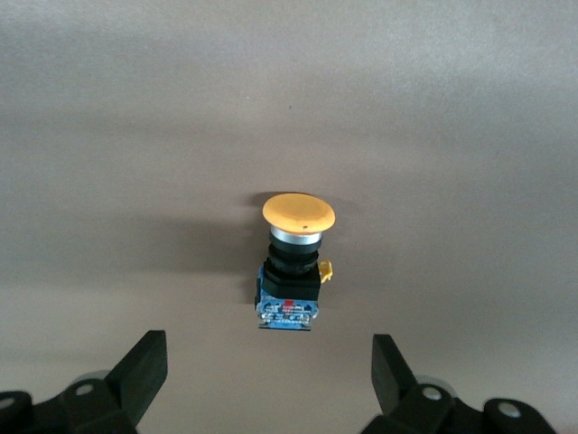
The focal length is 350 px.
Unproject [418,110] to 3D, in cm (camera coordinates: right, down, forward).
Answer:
(6.8, -5.9, 18.7)

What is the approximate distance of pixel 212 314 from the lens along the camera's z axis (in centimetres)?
23.8

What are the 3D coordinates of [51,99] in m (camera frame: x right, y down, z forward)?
(-0.121, -0.061, 0.174)

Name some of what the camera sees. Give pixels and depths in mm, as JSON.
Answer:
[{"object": "button", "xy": [293, 263], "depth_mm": 193}]

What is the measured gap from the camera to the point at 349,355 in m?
0.263

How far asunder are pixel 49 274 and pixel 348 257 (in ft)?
0.619

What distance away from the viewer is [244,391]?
273mm

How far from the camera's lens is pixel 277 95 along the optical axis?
0.589 feet

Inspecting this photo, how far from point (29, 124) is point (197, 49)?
0.096 m

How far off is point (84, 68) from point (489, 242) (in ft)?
0.829

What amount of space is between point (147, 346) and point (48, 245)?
12.2cm

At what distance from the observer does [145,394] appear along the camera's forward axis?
0.130 meters

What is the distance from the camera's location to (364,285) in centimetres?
23.6

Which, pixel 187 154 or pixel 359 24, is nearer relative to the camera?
pixel 359 24

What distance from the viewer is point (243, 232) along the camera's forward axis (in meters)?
0.214

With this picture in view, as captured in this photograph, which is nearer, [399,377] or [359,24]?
[399,377]

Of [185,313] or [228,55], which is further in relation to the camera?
[185,313]

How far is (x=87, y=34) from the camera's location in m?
0.163
